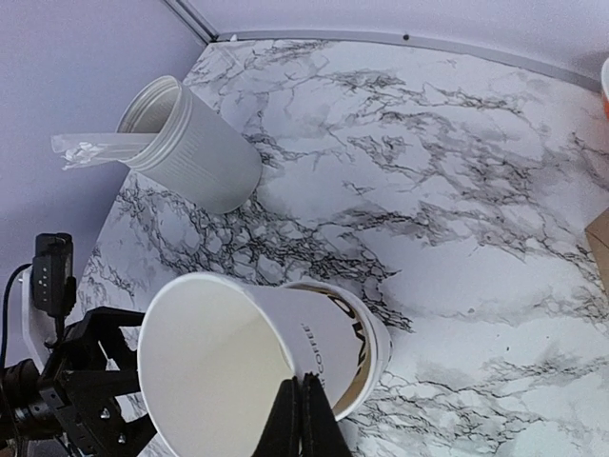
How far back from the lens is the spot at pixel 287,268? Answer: approximately 34.9cm
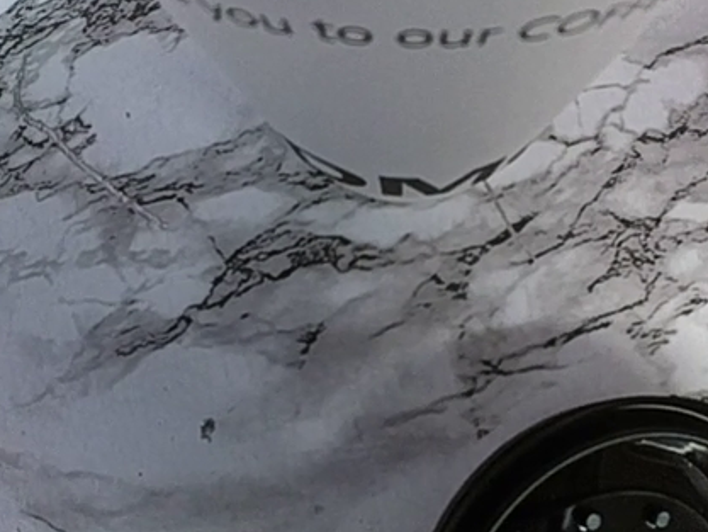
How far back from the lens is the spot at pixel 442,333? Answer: approximately 12.6cm
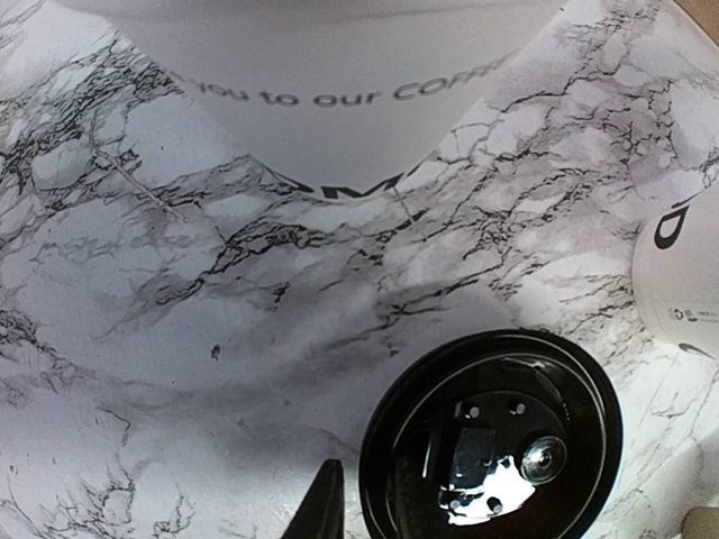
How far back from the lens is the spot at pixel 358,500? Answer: approximately 12.4cm
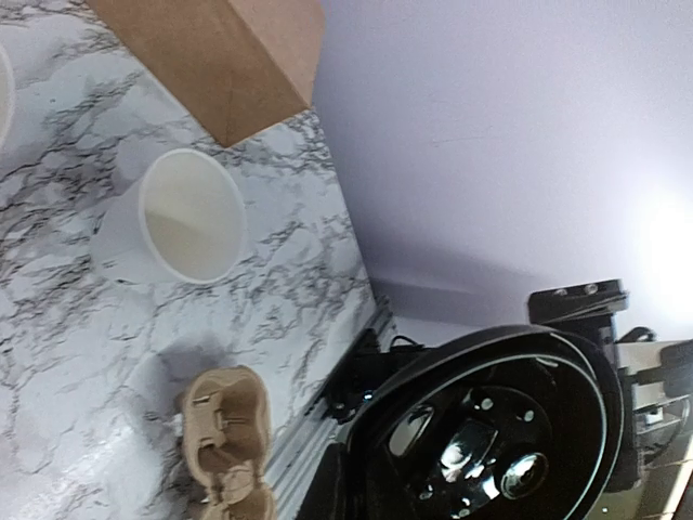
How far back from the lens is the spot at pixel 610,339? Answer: approximately 20.3cm
